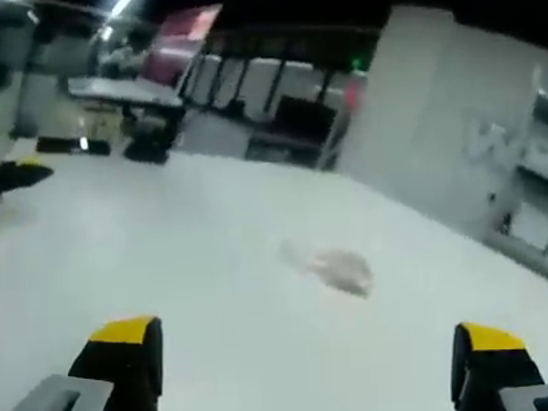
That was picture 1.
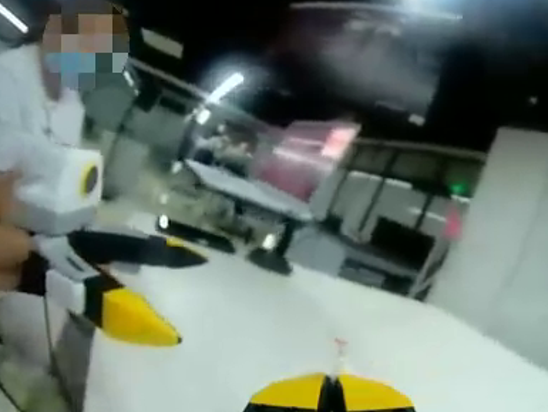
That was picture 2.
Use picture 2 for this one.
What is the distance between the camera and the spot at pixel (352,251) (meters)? approx. 2.33 metres
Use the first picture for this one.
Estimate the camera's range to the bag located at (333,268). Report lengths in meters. approx. 0.36 metres
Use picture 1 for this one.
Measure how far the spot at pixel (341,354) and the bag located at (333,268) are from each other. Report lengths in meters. approx. 0.15 metres
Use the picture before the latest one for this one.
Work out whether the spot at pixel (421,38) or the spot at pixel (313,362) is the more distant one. the spot at pixel (421,38)
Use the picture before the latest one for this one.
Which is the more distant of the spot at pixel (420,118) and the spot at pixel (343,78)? the spot at pixel (343,78)
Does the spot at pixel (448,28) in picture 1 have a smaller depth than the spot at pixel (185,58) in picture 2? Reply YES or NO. YES
